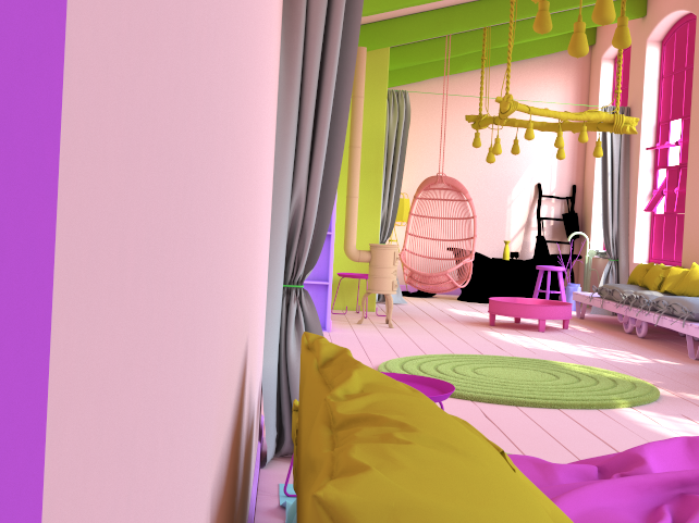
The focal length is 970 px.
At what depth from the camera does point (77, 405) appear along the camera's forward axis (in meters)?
0.36

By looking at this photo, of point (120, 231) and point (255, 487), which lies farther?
point (255, 487)

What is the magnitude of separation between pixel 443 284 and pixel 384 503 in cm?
937

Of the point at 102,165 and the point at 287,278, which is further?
the point at 287,278

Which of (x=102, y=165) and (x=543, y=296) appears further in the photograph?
(x=543, y=296)

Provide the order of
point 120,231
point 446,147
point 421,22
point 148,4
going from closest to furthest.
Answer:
point 120,231 < point 148,4 < point 421,22 < point 446,147

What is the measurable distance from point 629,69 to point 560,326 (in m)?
4.61

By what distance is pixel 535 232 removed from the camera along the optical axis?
48.1 ft

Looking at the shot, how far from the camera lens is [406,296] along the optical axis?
13788 mm

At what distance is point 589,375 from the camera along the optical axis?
700cm

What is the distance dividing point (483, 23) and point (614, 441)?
6209 mm

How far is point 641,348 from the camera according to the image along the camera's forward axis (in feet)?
30.3

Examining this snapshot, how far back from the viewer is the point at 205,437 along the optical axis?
1.03 m

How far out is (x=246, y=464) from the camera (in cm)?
261

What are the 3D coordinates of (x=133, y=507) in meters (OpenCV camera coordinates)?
(-0.12, 0.13, 0.53)

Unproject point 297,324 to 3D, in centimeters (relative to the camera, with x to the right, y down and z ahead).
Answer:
(-24, 29, 445)

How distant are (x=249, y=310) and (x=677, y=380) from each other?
19.3 ft

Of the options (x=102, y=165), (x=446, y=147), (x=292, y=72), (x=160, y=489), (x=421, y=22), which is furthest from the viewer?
(x=446, y=147)

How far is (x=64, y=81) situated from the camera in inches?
12.3

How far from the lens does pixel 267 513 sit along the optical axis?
3.51 metres

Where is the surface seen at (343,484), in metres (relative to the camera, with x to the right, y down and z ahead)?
(-0.01, 0.27, 1.20)

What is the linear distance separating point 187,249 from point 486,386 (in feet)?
18.6

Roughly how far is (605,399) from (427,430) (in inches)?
187
